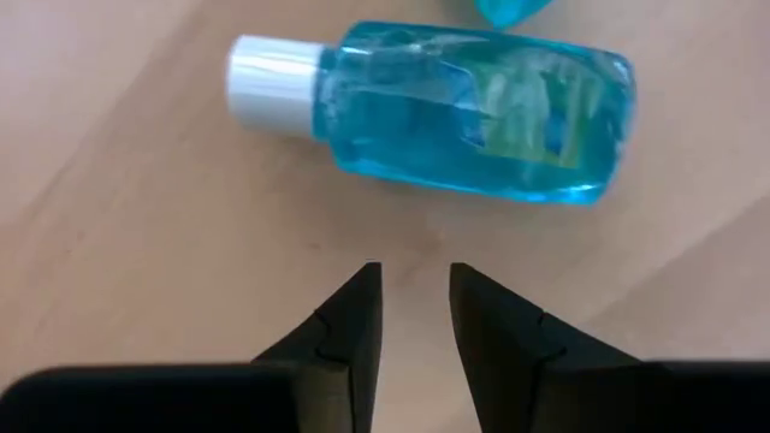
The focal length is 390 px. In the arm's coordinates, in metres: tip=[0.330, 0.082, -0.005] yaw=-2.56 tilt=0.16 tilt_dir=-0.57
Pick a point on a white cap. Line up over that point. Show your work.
White cap: at (271, 85)
Where the gripper would land: (420, 272)
Offset right in the picture ≈ -0.036 m
Offset up in the picture ≈ 0.051 m
Picture right, in the arm's axes = (cos(yaw), sin(yaw)) = (cos(-2.56), sin(-2.56)) = (-0.836, -0.549)
Picture up, in the arm's axes = (-sin(yaw), cos(yaw)) = (0.549, -0.836)
Move = offset right × picture right + offset up × picture up = -0.036 × (-0.836, -0.549) + 0.051 × (0.549, -0.836) = (0.058, -0.023) m
Goal = tip + move = (0.330, 0.082) + (0.058, -0.023) = (0.388, 0.059) m
Distance to move = √(0.058² + (-0.023)²) = 0.062 m
Lined up to begin with (within 0.02 m)? 0.062 ≥ 0.02, so no
